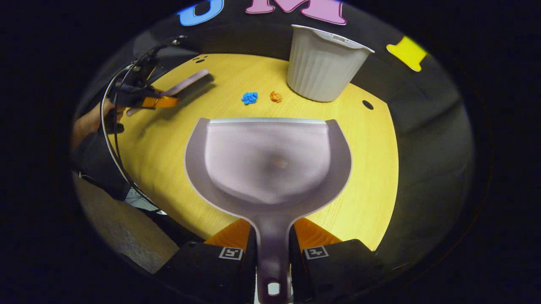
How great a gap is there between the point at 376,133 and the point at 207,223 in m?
0.541

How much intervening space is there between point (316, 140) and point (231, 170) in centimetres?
13.0

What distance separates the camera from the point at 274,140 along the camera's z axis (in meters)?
0.188

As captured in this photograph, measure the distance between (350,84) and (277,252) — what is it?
698 mm

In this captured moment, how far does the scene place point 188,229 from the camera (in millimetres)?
201

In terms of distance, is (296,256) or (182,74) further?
(182,74)

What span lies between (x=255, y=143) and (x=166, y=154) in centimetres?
25.6

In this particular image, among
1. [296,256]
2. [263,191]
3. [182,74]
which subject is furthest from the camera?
[182,74]

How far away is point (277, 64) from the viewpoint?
1.572ft

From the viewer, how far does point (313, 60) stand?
23.3 centimetres

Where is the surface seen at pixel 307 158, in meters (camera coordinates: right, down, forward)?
(0.050, 0.004, 0.182)

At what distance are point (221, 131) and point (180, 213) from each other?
21.9 centimetres

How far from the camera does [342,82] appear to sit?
0.913 feet

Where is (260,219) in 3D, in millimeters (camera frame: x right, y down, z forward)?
(-10, 70, 117)

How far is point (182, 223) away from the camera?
0.669 feet

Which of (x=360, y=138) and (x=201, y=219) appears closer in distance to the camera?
(x=201, y=219)

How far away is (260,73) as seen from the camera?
432 mm

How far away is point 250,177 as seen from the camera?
0.561 ft

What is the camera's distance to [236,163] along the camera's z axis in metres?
0.177

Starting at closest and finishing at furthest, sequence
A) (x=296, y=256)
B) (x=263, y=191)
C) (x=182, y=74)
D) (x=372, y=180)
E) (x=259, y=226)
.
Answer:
(x=296, y=256)
(x=259, y=226)
(x=263, y=191)
(x=372, y=180)
(x=182, y=74)

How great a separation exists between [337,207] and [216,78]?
60.3 cm

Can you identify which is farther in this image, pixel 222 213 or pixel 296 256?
pixel 222 213

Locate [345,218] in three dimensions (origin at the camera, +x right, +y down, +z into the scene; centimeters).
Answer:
(16.1, 15.4, 22.9)
